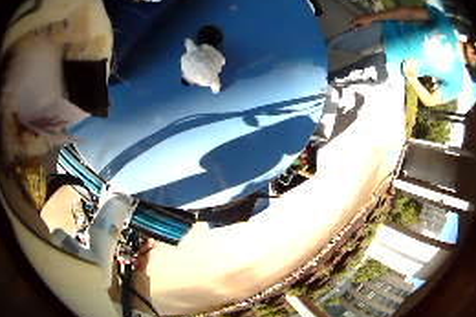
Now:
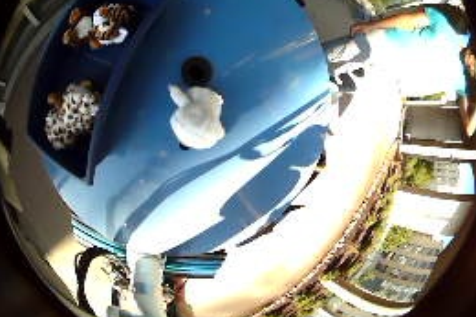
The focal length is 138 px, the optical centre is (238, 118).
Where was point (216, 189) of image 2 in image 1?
[204, 139]
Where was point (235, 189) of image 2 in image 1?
[221, 146]
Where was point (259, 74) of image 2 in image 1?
[261, 52]
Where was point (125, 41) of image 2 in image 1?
[161, 1]
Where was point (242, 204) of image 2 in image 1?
[226, 164]
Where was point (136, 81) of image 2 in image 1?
[162, 33]
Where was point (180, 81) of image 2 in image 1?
[194, 37]
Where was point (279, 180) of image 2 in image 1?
[262, 152]
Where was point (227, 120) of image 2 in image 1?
[225, 80]
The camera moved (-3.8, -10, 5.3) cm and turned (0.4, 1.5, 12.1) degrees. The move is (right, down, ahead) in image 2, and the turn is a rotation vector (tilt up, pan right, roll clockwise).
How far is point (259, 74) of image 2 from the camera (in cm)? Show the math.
Same point in image 1: (261, 52)
Lens distortion: too large to triangulate
Depth by eye ≈ 37.2 cm
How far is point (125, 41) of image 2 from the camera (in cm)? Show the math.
Same point in image 1: (161, 1)
Lens distortion: too large to triangulate
Depth by eye ≈ 23.1 cm
